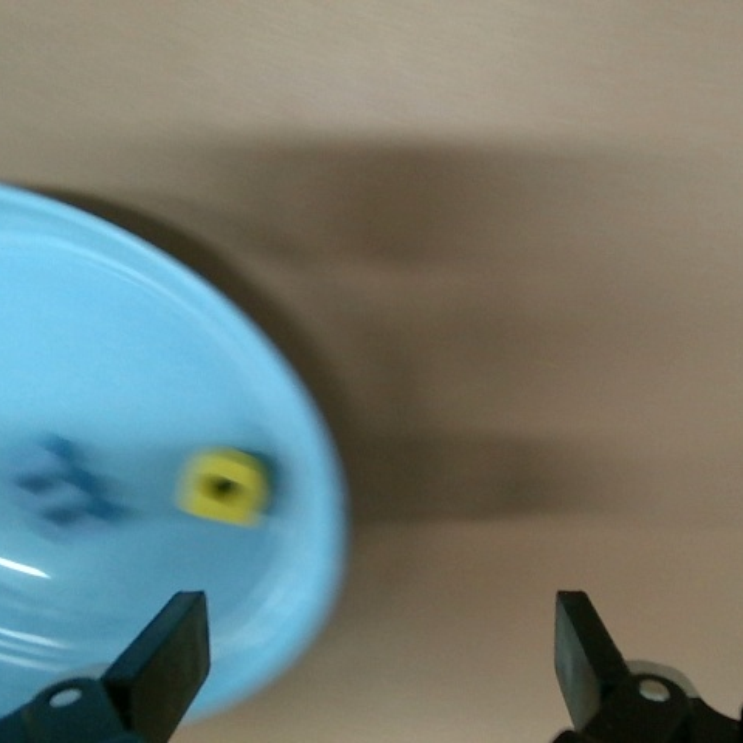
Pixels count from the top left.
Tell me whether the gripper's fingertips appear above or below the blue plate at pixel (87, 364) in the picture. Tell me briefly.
In the picture, the gripper's fingertips are below the blue plate at pixel (87, 364).
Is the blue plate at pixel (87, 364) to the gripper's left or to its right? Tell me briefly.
That's left.
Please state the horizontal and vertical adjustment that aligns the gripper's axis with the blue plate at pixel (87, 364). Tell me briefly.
Move 93 mm to the left and 65 mm up.
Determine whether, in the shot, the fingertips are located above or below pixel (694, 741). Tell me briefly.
The fingertips appear above pixel (694, 741) in the shot.
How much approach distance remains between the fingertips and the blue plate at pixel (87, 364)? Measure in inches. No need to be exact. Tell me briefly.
Roughly 1 inch.
